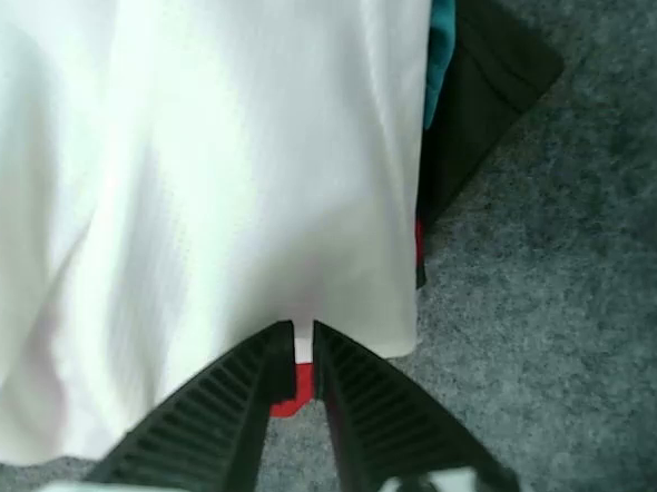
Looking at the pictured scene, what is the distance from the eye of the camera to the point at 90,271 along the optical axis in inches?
3.59

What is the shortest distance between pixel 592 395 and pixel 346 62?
150 millimetres

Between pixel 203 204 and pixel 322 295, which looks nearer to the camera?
pixel 203 204

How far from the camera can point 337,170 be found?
9.7 cm

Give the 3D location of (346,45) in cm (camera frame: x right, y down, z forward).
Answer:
(0.3, -3.6, 9.0)

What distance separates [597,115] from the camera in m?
0.155

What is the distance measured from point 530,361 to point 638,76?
3.79 inches

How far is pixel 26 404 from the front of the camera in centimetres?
9.6

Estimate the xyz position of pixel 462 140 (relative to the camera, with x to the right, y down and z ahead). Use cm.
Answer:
(3.9, -3.1, 14.8)

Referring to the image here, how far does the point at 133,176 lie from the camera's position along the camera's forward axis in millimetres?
89

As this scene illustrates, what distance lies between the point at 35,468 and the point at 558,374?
207 mm

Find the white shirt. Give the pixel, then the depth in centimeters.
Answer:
[190, 149], 8.8 centimeters

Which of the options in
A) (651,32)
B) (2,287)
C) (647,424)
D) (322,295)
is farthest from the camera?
(647,424)

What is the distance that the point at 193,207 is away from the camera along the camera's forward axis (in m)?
0.093

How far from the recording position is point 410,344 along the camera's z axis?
5.24 inches

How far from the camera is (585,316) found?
171mm

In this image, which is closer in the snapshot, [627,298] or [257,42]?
[257,42]

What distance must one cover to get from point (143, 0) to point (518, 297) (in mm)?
143
